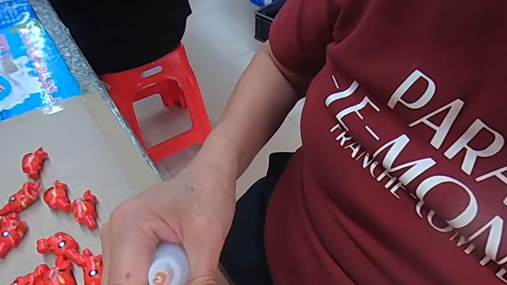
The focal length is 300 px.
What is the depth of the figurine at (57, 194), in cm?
28.0
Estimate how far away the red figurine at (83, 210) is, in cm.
27.4
